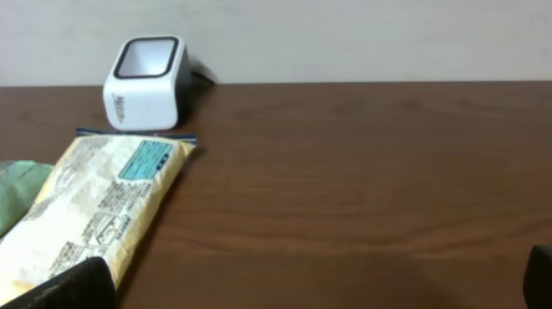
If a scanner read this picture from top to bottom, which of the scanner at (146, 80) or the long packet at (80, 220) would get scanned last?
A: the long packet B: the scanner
A
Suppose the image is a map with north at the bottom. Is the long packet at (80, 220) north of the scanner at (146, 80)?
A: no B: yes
B
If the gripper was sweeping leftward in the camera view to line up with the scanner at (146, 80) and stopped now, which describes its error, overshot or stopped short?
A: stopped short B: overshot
A
